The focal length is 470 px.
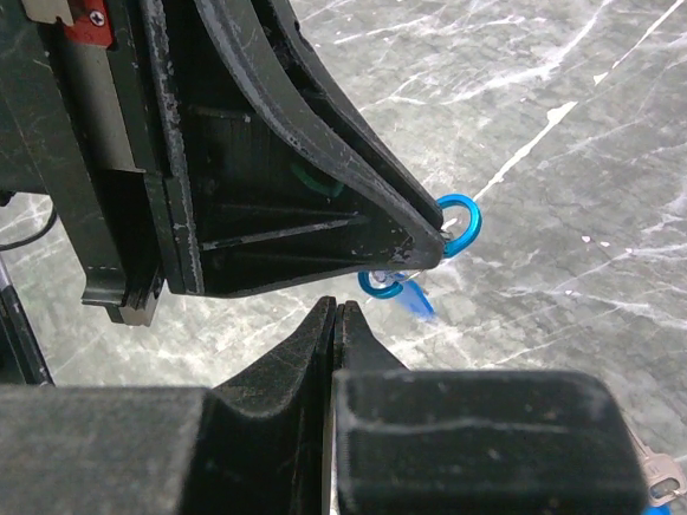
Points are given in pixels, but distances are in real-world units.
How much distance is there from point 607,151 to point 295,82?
0.25m

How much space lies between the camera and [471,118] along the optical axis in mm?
330

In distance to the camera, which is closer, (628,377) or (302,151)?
(302,151)

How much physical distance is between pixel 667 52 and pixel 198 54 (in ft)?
1.07

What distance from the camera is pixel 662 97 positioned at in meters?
0.29

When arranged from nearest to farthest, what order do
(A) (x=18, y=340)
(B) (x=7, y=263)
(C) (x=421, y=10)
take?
1. (C) (x=421, y=10)
2. (A) (x=18, y=340)
3. (B) (x=7, y=263)

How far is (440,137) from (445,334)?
0.14 meters

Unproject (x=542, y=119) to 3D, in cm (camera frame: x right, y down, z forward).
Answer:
(13.6, -9.4, 31.2)

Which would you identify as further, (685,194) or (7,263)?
(7,263)

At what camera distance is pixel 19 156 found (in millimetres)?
110

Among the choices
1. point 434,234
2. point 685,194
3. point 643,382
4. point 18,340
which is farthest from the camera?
point 18,340

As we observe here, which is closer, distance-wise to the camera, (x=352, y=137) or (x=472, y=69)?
(x=352, y=137)

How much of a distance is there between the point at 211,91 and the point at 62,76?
0.03 m

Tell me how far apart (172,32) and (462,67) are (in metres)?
0.30

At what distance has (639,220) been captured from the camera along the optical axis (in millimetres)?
271

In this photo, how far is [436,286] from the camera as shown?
0.986ft

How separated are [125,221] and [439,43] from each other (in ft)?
1.06

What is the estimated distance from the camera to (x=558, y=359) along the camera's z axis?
0.26 m

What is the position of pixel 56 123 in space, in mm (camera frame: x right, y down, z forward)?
(-53, -25, 85)

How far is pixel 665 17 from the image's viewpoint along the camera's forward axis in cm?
30.5

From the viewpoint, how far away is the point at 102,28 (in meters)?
0.08

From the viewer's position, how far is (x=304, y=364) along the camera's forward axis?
3.53 inches

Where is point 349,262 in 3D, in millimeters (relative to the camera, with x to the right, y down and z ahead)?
(2, 2, 158)
